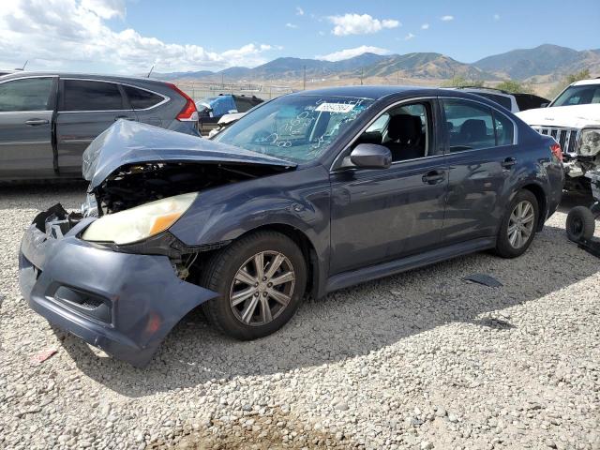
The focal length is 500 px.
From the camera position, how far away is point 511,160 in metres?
4.70

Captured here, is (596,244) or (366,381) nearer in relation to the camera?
(366,381)

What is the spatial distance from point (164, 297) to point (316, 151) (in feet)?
4.98

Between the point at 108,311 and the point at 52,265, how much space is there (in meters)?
0.49

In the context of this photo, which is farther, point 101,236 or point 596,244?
point 596,244

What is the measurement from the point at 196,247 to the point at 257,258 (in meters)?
0.42

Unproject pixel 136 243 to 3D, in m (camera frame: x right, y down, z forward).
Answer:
(-0.91, 0.10, 2.77)

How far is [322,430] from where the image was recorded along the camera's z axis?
99.3 inches

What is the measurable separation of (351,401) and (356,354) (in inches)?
19.4

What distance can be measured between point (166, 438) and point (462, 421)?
4.97 feet

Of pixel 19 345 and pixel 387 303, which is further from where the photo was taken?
pixel 387 303

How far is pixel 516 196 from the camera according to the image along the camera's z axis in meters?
4.83

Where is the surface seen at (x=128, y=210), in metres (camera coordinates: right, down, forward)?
(-1.03, -0.09, 3.00)

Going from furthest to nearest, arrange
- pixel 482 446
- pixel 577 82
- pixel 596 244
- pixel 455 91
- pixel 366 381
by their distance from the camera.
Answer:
pixel 577 82 → pixel 596 244 → pixel 455 91 → pixel 366 381 → pixel 482 446

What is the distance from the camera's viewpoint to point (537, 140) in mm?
5074

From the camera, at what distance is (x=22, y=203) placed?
687 cm

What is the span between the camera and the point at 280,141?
12.9 ft

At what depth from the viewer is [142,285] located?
8.92 feet

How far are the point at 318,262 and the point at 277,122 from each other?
54.8 inches

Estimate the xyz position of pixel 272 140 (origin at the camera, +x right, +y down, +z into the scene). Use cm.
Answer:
(-22, -68, 398)

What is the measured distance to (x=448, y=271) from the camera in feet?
15.5

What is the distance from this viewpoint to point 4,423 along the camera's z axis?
8.13 ft

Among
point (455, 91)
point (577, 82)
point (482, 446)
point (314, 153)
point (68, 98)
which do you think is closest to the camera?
point (482, 446)
